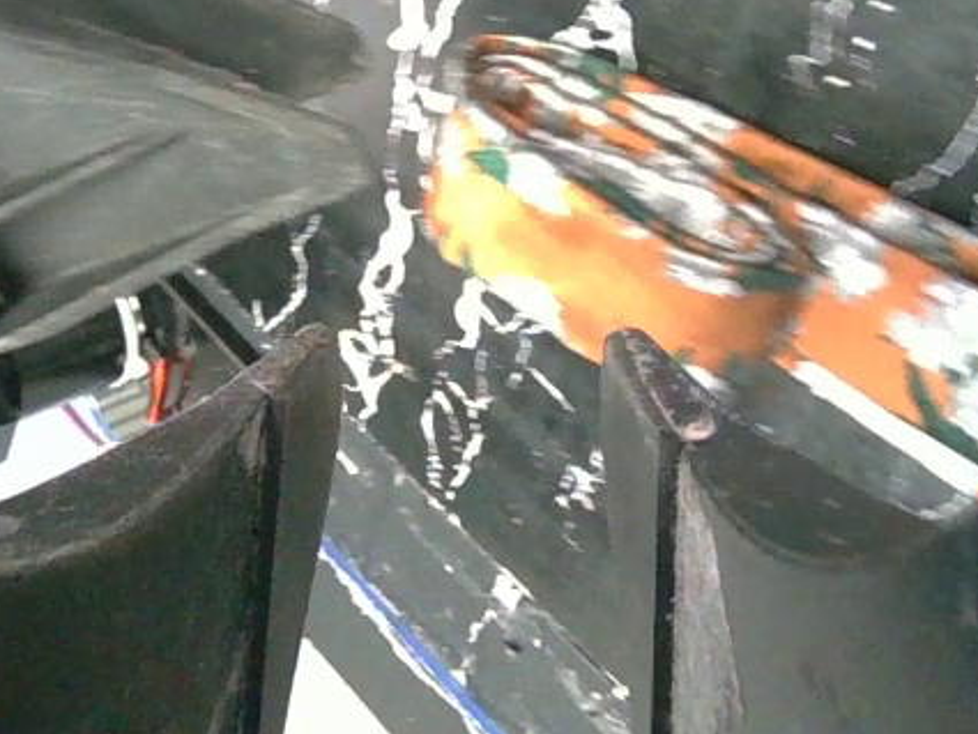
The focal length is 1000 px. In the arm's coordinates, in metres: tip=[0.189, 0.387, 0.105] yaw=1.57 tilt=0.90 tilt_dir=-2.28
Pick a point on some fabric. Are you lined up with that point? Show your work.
Fabric: pixel (633, 215)
Where the gripper would land, going straight down: (664, 257)
Error right in the picture ≈ -0.007 m
Error up in the picture ≈ 0.007 m
Picture right, in the arm's axes = (cos(yaw), sin(yaw)) = (cos(1.57), sin(1.57)) = (0.001, 1.000)
Picture up, in the arm's axes = (-sin(yaw), cos(yaw)) = (-1.000, 0.001)
Move = error right × picture right + error up × picture up = -0.007 × (0.001, 1.000) + 0.007 × (-1.000, 0.001) = (-0.007, -0.007) m
New position = tip + move = (0.189, 0.387) + (-0.007, -0.007) = (0.182, 0.380) m
Distance to move = √((-0.007)² + (-0.007)²) = 0.010 m
Lined up (within 0.02 m)? 0.010 < 0.02, so yes
